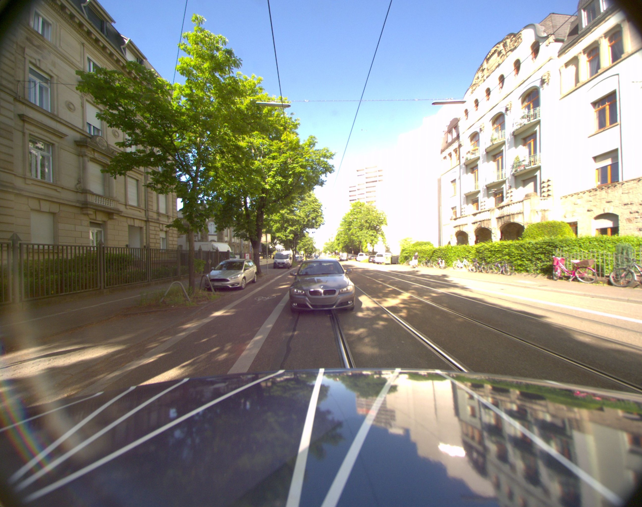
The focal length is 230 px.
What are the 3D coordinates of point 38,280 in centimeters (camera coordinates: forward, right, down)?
(701, -884, 77)

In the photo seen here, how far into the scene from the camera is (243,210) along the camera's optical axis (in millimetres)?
18746

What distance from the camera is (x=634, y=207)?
12322 mm

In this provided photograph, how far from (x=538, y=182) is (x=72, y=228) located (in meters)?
31.9

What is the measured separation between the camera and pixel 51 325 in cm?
561

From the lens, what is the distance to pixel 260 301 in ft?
28.4

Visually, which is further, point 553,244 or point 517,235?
point 517,235

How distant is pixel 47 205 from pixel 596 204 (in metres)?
31.9

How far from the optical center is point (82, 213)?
13951 millimetres

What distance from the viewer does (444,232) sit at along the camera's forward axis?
3070 centimetres

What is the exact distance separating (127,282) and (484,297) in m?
15.3

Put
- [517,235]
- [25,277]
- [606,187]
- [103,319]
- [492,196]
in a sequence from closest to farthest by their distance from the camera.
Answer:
[103,319] → [25,277] → [606,187] → [517,235] → [492,196]

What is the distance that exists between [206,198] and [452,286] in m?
11.7

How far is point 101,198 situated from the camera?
14.9 m

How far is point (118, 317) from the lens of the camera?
21.1 ft

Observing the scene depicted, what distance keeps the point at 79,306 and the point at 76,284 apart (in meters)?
1.50

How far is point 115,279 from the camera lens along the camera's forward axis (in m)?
9.76

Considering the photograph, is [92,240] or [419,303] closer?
[419,303]

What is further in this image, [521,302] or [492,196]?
[492,196]

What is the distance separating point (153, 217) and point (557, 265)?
2787 cm

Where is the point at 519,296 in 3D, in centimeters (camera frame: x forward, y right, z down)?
(834, 731, 151)

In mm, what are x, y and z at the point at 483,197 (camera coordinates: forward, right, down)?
(22755, 16294, -5915)

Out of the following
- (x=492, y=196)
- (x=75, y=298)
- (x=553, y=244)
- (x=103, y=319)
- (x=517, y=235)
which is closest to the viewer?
(x=103, y=319)
